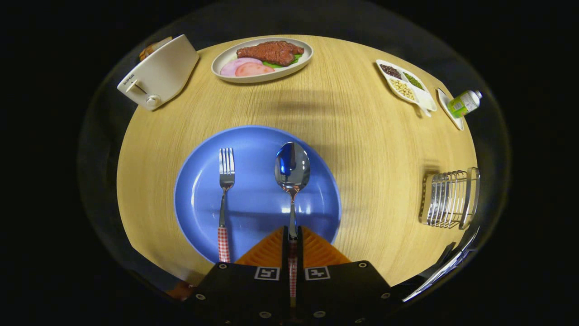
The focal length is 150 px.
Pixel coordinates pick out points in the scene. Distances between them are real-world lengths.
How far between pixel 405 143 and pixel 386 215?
0.449 ft

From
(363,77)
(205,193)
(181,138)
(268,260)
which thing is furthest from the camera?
(363,77)

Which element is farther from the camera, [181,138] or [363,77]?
[363,77]

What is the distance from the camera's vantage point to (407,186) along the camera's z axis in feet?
0.597

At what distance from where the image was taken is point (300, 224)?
16.7 cm

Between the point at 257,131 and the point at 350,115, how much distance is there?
14.1 cm

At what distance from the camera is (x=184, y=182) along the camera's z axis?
6.10 inches

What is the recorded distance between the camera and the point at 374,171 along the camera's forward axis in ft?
0.611

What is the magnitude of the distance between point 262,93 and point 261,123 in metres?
0.067

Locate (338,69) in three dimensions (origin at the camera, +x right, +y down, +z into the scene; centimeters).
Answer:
(8.9, -22.6, 22.0)

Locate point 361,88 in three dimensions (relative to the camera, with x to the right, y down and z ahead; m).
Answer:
(0.124, -0.166, 0.211)

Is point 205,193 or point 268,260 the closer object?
point 268,260

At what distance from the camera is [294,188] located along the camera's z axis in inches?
6.08

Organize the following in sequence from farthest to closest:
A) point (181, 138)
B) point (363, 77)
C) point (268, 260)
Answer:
point (363, 77) → point (181, 138) → point (268, 260)

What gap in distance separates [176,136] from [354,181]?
11.81 inches

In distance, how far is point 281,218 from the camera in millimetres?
171

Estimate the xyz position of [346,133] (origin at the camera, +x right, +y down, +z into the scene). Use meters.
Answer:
(0.075, -0.057, 0.195)

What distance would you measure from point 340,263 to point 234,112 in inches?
9.68

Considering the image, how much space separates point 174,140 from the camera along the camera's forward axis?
19.4cm

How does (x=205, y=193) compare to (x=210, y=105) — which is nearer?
(x=205, y=193)

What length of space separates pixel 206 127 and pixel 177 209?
14.8 cm

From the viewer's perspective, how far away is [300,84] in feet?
0.691

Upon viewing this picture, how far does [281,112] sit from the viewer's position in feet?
0.659
